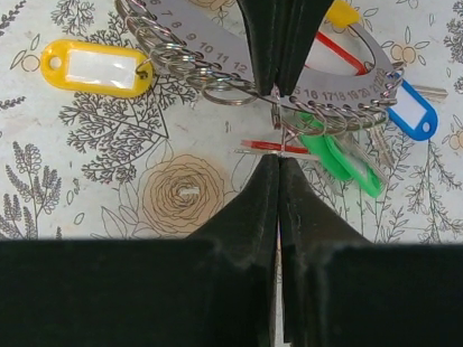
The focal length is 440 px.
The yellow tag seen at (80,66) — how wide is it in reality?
2.0 centimeters
